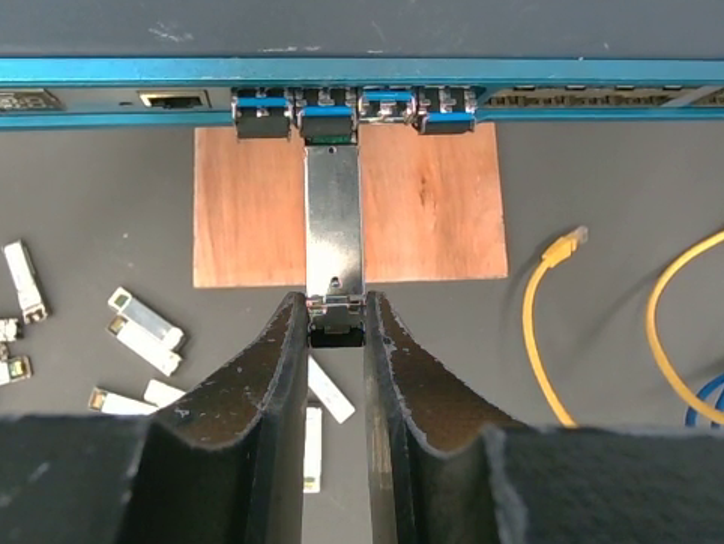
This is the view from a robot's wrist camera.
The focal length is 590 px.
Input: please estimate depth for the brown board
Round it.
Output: ~43 cm
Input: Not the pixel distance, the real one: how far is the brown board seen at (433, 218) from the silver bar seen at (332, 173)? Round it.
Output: ~30 cm
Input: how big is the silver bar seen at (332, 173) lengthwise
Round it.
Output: ~4 cm
